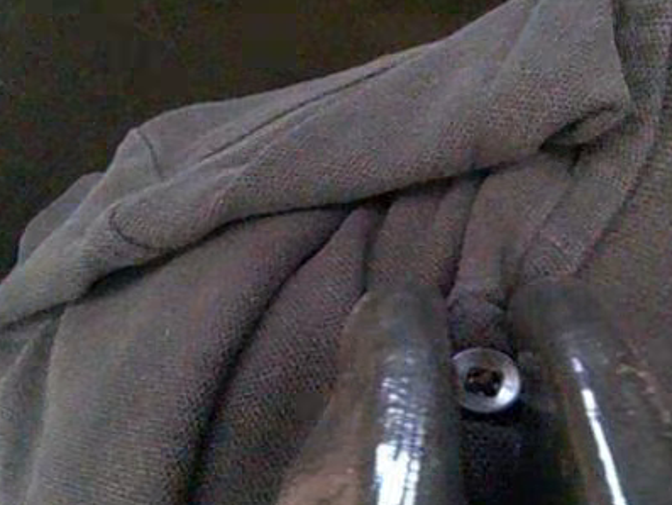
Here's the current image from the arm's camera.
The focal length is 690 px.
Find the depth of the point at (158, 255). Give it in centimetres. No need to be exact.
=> 12 cm.
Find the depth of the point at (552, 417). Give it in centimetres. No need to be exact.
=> 7 cm.
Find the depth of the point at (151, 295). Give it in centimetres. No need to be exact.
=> 12 cm.
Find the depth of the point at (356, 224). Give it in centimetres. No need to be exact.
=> 11 cm.
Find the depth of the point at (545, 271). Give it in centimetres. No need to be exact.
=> 9 cm.
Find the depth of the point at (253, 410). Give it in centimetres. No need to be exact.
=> 10 cm.
